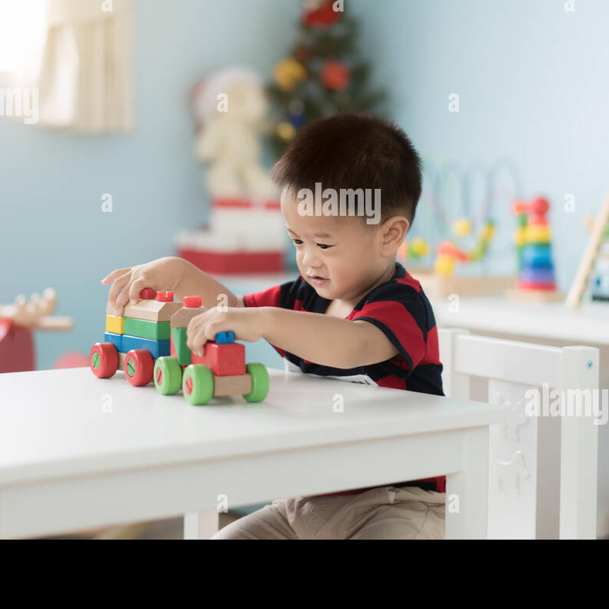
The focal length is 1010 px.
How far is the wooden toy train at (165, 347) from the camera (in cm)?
114.9
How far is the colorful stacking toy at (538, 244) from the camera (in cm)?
266.0
